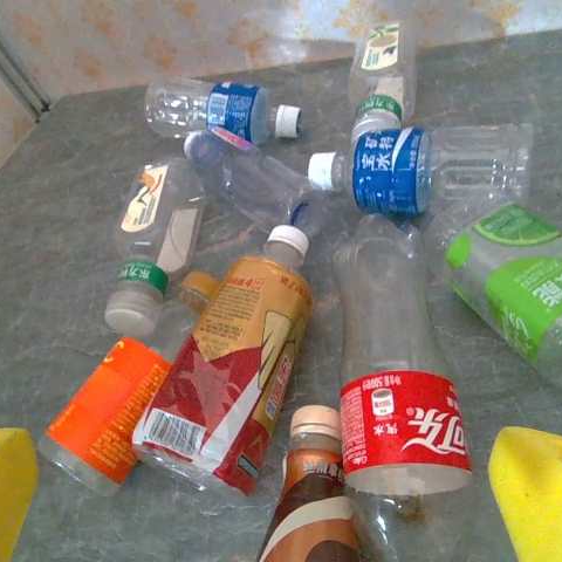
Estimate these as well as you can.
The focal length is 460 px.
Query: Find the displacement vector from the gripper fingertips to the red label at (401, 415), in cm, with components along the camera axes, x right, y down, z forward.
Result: (6.6, 3.0, 12.3)
